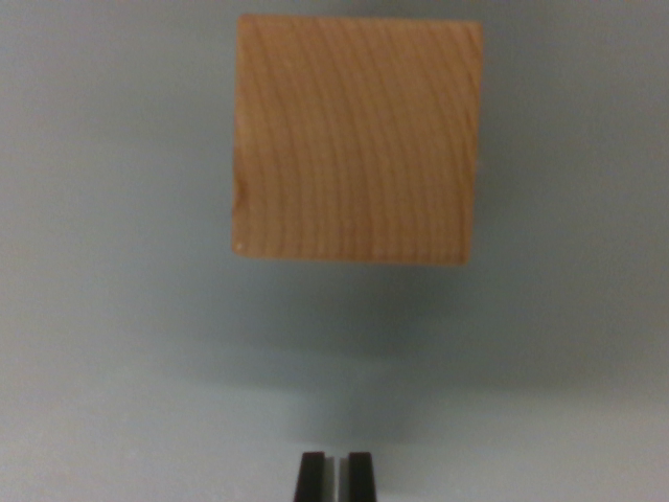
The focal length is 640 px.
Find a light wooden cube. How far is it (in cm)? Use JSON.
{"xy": [356, 138], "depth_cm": 11.5}
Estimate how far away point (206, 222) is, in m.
0.157
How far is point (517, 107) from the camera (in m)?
0.156
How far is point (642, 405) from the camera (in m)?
0.160
